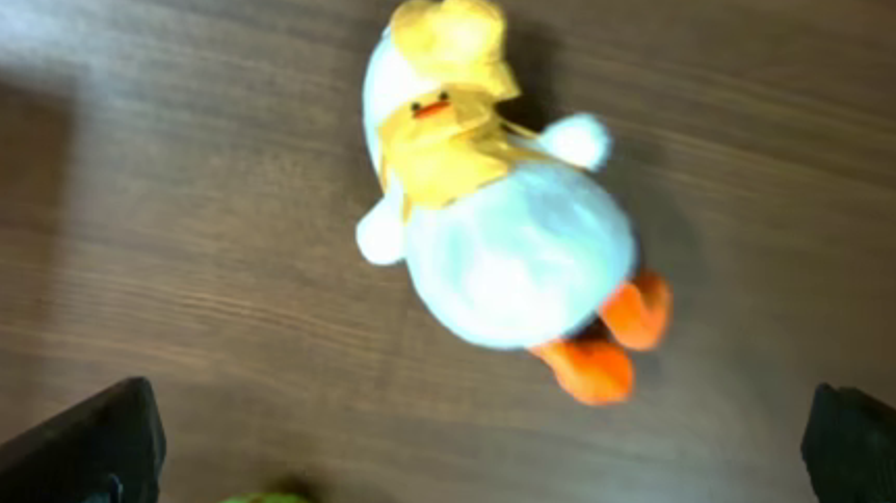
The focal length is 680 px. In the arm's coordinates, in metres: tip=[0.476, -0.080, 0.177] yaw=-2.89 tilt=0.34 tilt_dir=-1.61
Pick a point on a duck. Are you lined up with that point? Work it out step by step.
Duck: at (499, 221)
Where the gripper would land: (464, 238)
Error right in the image ≈ 0.011 m
Error up in the image ≈ 0.006 m
Image right, in the arm's axes = (cos(yaw), sin(yaw)) = (cos(-2.89), sin(-2.89)) = (-0.969, -0.249)
Image up, in the arm's axes = (-sin(yaw), cos(yaw)) = (0.249, -0.969)
Move = error right × image right + error up × image up = 0.011 × (-0.969, -0.249) + 0.006 × (0.249, -0.969) = (-0.009, -0.009) m
New position = tip + move = (0.476, -0.080) + (-0.009, -0.009) = (0.467, -0.089) m
Distance to move = √((-0.009)² + (-0.009)²) = 0.013 m
Lined up (within 0.02 m)? 0.013 < 0.02, so yes
